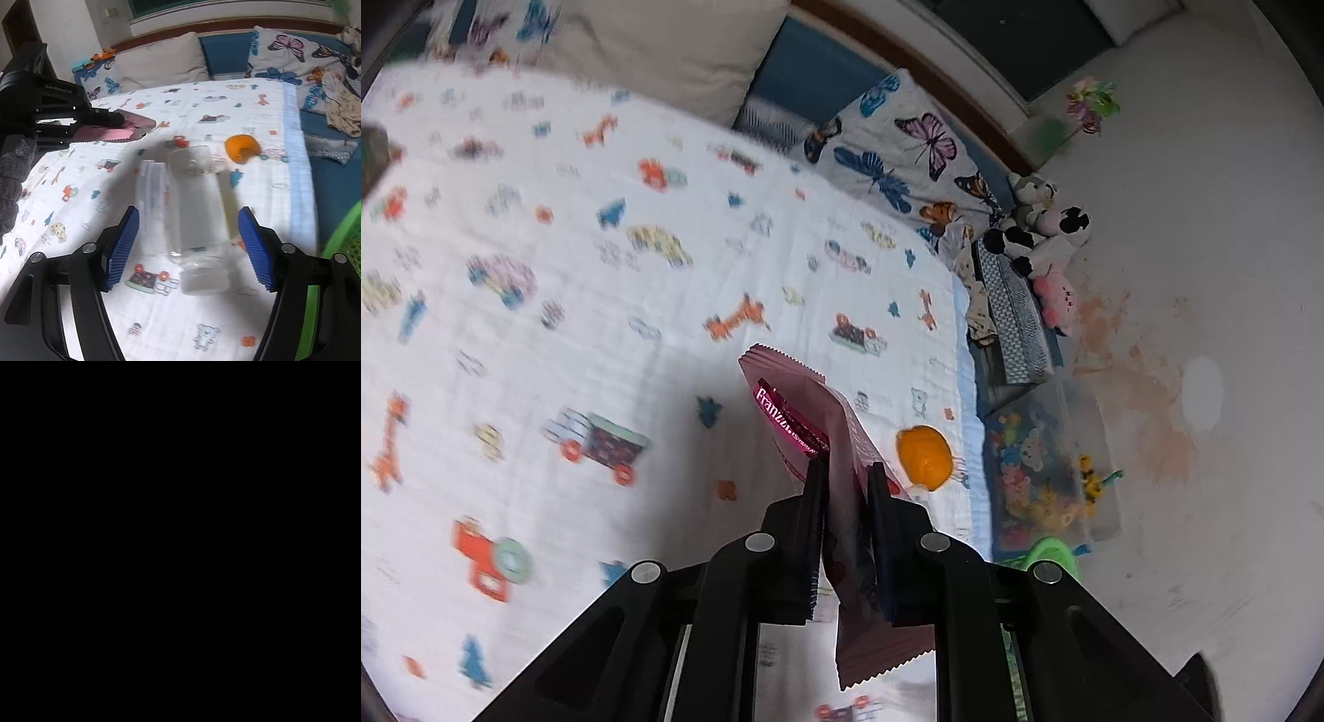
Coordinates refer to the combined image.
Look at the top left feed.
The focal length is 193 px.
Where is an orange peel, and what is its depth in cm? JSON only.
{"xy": [241, 148], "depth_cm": 24.2}
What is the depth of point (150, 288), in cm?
16.0
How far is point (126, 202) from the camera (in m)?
0.251
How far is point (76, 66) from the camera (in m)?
1.408
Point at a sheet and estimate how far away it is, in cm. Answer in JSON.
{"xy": [218, 105], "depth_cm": 38.7}
